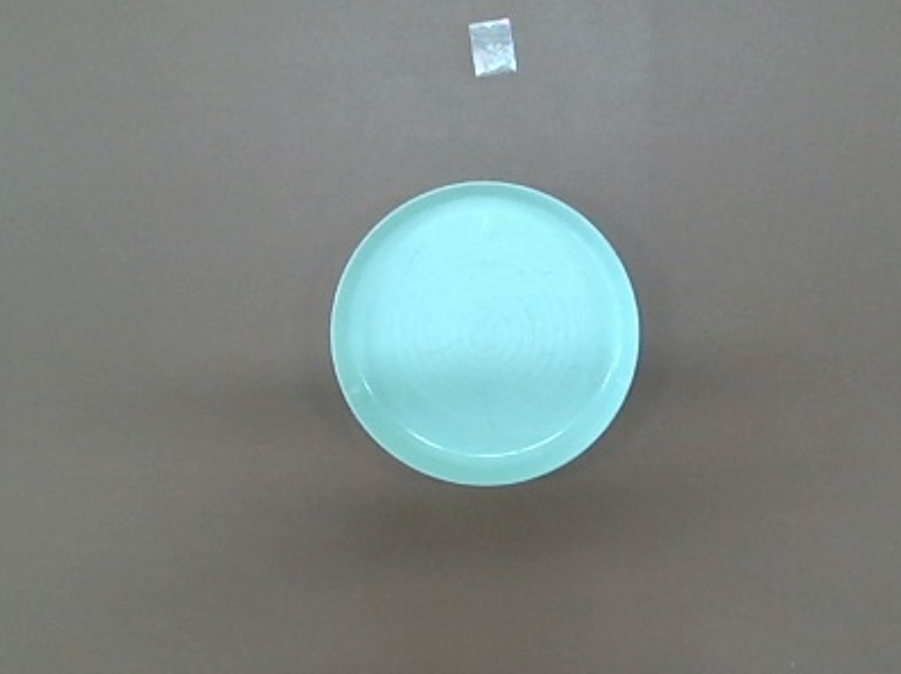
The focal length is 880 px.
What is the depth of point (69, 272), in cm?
53.7
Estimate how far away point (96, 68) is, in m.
0.51
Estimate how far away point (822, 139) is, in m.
0.52
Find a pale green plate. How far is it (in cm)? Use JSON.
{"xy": [487, 322], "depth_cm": 54.0}
